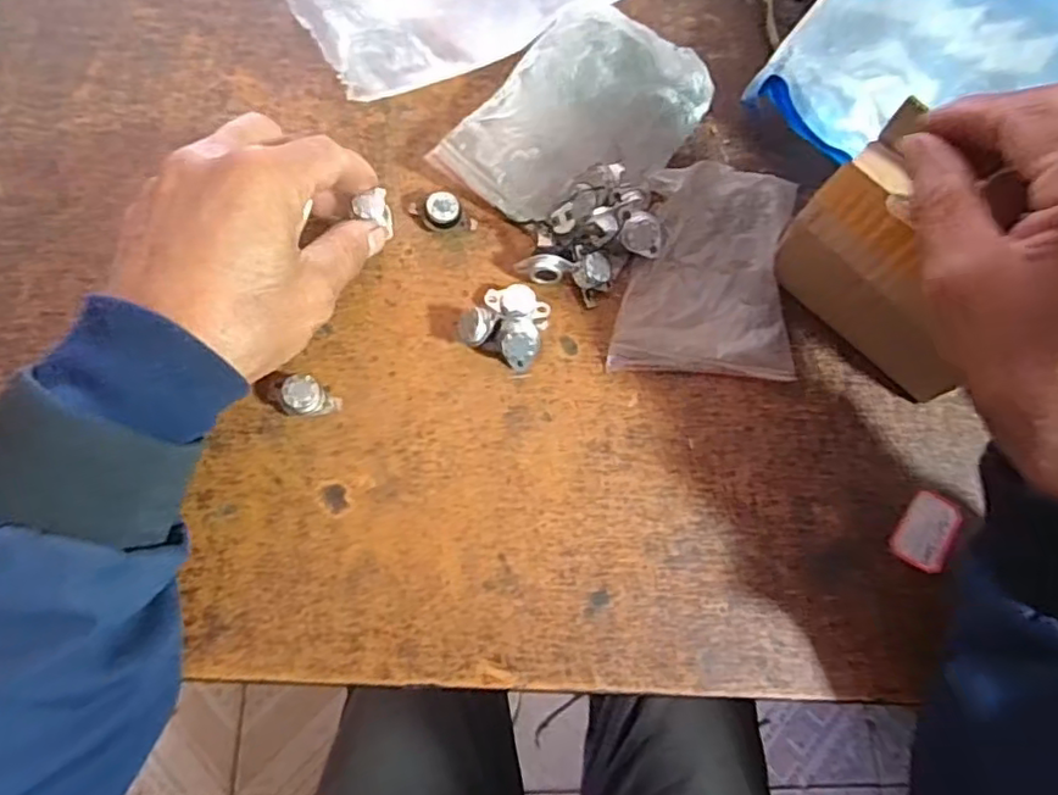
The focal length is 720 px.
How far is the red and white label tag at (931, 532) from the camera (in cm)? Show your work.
Opposite edges: (945, 496), (910, 566)
Actual span ≈ 3.6 cm
Span in the image = √((945 - 910)² + (566 - 496)²) = 78 px
Distance from the camera = focal length × actual span / span in the image = 720 × 3.6 / 78 = 33.2 cm
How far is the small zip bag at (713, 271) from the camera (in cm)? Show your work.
Opposite edges: (703, 160), (703, 373)
Actual span ≈ 10.5 cm
Span in the image = 373 - 160 = 213 px
Distance from the camera = focal length × actual span / span in the image = 720 × 10.5 / 213 = 35.5 cm
